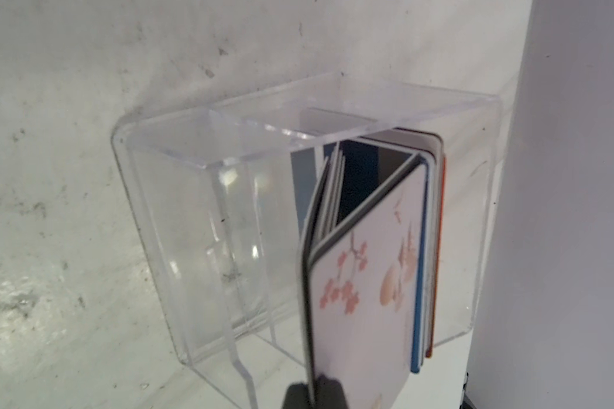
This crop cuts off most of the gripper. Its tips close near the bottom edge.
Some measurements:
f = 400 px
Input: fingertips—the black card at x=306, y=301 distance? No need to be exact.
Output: roughly 1 inch
